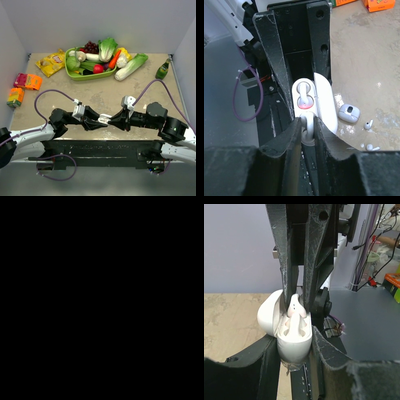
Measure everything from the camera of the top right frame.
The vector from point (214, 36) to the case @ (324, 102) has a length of 74.1 cm.
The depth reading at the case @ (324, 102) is 14.2 cm.
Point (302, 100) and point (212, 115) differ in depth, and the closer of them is point (302, 100).
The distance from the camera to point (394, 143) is 37.6 cm.
